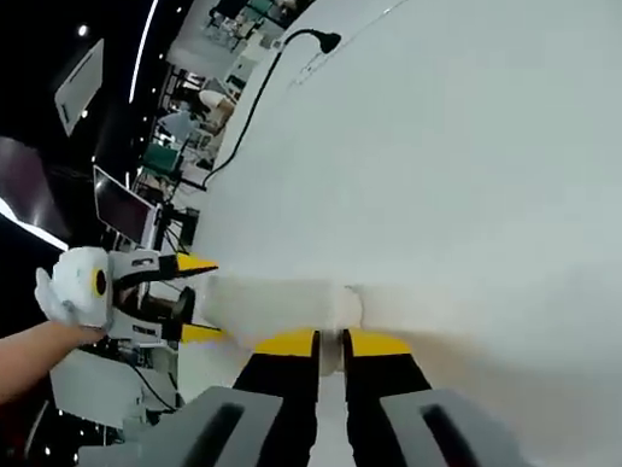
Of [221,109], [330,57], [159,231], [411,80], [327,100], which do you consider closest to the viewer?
[411,80]

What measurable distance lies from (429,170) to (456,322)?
0.283 feet

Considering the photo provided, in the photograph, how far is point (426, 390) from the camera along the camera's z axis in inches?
2.54

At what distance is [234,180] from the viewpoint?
460 mm

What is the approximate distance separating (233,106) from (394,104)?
2.25m

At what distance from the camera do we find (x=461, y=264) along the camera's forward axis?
0.11m

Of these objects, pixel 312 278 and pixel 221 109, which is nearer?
pixel 312 278

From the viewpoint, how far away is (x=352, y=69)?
24.0 cm

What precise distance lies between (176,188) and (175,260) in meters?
2.12

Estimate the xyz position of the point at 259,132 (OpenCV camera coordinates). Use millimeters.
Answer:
(-95, -183, 432)

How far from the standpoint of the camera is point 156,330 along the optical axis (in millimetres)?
211

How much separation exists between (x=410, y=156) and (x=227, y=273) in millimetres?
295

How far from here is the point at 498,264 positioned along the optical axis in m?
0.09

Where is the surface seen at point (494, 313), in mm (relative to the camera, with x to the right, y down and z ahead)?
(79, 37, 86)

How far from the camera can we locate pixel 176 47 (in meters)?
4.07

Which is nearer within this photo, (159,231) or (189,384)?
(189,384)

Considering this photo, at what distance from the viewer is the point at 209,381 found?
0.32 m

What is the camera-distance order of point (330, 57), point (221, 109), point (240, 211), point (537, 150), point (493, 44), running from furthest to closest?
1. point (221, 109)
2. point (240, 211)
3. point (330, 57)
4. point (493, 44)
5. point (537, 150)

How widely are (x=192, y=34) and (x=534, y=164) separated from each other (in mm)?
6524

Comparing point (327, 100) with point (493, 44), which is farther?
point (327, 100)

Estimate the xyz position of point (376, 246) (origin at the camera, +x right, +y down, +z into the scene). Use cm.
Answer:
(4.0, 0.8, 15.3)

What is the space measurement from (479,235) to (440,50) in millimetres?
154

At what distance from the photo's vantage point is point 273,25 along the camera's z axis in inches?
126.24
